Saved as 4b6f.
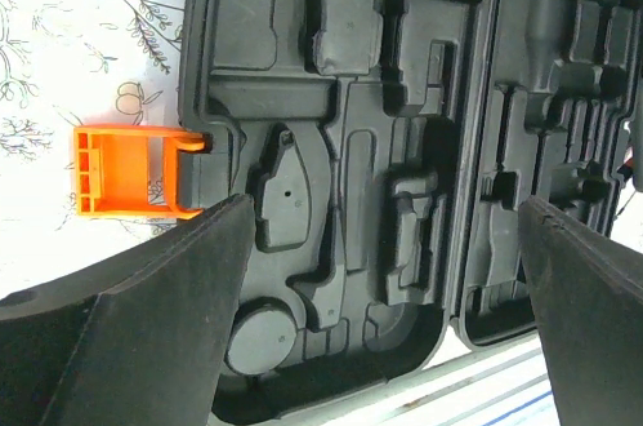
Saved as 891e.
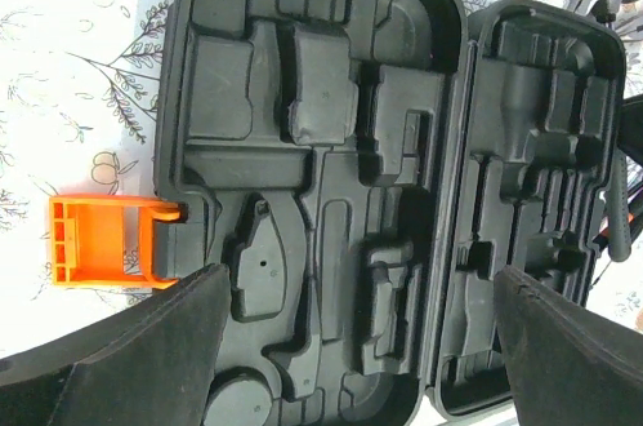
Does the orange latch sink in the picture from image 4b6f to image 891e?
yes

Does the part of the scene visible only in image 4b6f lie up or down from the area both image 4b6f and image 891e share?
down

